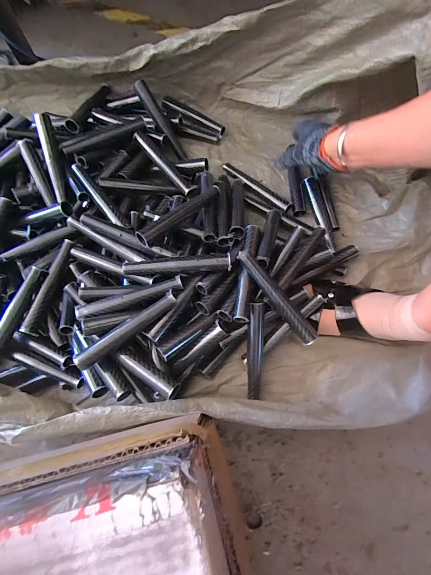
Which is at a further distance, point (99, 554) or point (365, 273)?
point (365, 273)

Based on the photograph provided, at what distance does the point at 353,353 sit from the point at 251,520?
275 mm

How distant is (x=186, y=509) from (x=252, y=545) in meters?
0.333

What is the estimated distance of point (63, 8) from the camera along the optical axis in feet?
2.373

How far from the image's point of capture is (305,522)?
15.97 inches

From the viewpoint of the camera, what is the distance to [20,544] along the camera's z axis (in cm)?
15.5

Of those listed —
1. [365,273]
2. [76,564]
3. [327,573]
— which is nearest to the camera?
[76,564]

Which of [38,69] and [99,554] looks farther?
[38,69]

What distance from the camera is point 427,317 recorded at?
0.342 metres

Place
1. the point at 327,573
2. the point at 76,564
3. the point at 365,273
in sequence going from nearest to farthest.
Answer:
1. the point at 76,564
2. the point at 327,573
3. the point at 365,273

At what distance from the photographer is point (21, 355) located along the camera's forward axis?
0.435 m

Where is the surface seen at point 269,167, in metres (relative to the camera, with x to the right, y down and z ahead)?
(0.103, -0.230, 0.574)

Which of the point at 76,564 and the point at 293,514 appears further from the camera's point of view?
the point at 293,514

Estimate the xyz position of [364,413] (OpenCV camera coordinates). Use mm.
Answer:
(205, 174, 413)

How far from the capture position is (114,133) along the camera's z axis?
518mm

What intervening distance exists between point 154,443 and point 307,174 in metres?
0.485

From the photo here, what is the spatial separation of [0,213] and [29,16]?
0.569m

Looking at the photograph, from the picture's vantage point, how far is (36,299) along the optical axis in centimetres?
43.1

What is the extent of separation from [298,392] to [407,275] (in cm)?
27.3

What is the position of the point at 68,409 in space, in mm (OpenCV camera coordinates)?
(-199, 165, 405)

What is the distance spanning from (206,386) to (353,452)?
0.762ft

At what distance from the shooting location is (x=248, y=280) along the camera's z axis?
0.411m

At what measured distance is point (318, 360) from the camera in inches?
18.10
